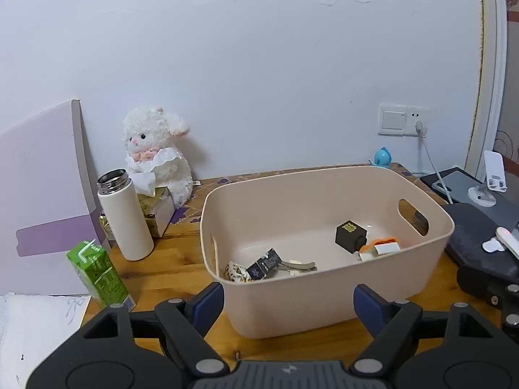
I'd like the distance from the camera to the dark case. 36.7cm.
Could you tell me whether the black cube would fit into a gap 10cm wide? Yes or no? Yes.
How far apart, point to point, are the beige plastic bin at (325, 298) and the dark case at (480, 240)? 30.4cm.
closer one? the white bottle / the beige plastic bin The beige plastic bin.
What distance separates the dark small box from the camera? 35.8cm.
